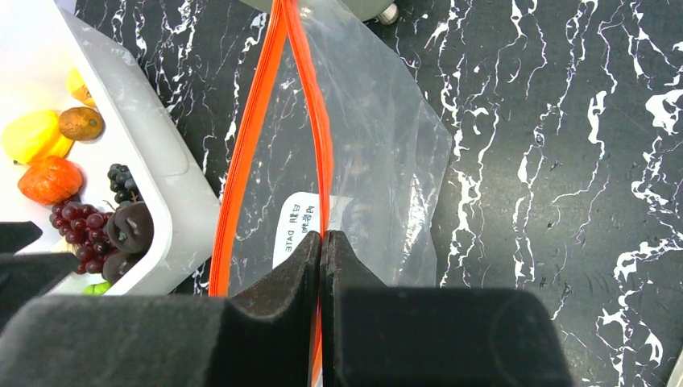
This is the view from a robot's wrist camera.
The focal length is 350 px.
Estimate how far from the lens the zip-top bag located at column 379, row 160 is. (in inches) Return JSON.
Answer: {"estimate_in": 16.0}
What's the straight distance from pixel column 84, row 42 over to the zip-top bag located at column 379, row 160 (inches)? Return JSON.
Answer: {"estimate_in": 15.1}
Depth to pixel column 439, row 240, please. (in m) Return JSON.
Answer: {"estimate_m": 0.381}
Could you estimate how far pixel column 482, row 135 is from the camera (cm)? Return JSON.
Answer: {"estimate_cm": 37.4}
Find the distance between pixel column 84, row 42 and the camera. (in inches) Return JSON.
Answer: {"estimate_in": 16.5}
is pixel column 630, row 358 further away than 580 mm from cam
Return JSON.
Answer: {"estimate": false}
